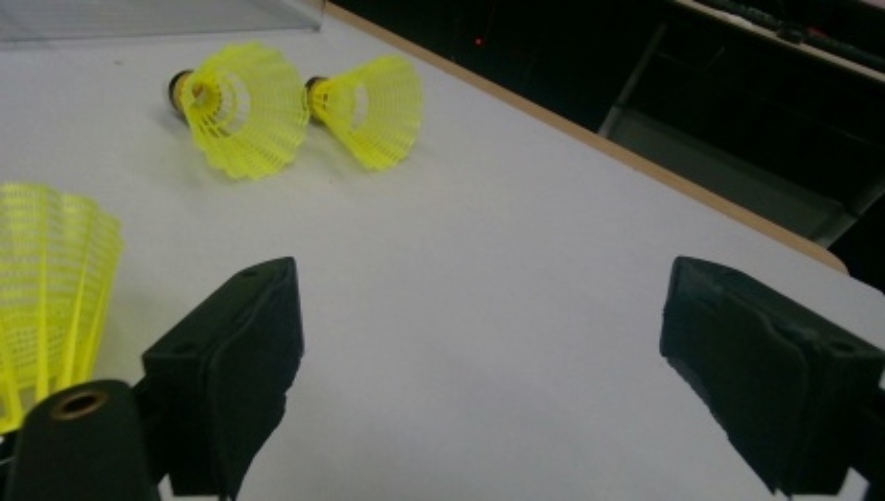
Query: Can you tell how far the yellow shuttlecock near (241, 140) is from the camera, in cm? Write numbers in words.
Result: twenty-five centimetres
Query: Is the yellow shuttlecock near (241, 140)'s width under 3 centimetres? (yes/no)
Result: no
